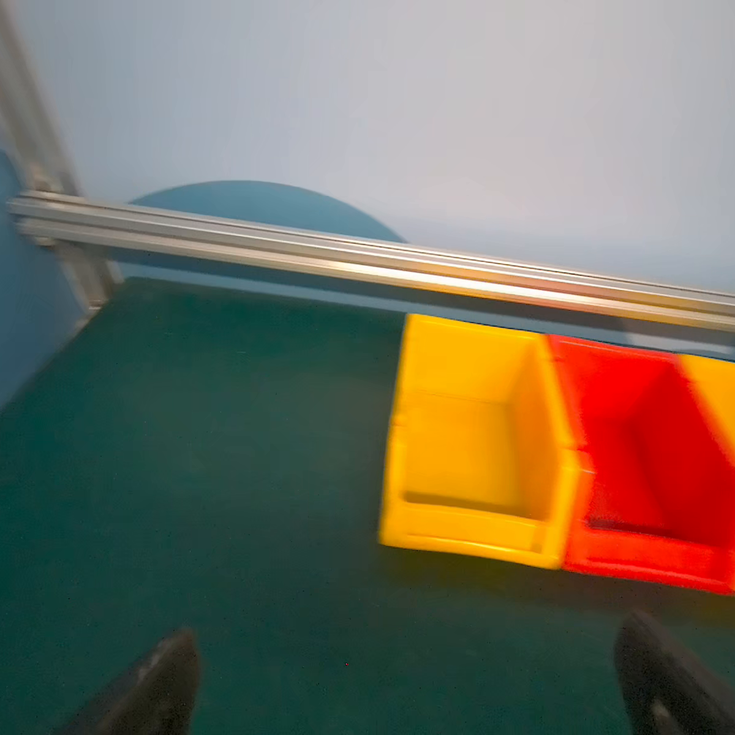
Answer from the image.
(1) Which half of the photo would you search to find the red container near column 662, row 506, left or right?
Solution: right
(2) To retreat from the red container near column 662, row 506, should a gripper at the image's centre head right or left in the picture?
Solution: left
